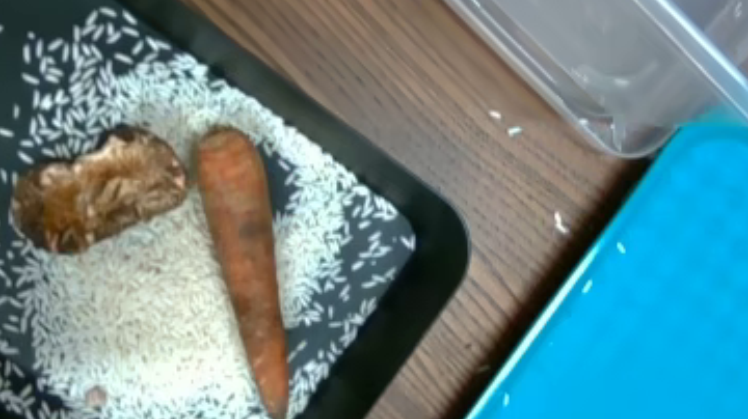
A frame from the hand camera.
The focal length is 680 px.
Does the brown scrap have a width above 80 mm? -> nope
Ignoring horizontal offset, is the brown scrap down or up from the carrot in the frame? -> up
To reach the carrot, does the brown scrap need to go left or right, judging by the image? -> right
